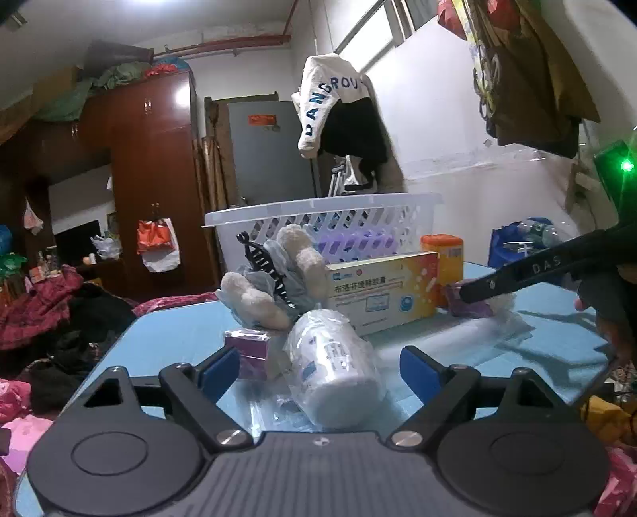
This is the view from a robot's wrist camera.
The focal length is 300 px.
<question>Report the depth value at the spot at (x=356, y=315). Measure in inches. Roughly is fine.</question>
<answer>Looking through the camera, the spot at (x=356, y=315) is about 11 inches away.</answer>
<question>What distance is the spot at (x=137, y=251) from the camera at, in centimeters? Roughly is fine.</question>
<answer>The range from the camera to the spot at (x=137, y=251) is 211 centimeters.</answer>
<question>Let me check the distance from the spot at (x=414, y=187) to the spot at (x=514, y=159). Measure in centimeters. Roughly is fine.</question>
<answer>The spot at (x=414, y=187) and the spot at (x=514, y=159) are 57 centimeters apart.</answer>
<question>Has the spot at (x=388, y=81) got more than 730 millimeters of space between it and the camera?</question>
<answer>Yep</answer>
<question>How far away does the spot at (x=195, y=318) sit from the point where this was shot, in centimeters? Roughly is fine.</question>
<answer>In this image, the depth of the spot at (x=195, y=318) is roughly 37 centimeters.</answer>
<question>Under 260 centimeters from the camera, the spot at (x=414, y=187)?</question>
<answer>Yep</answer>
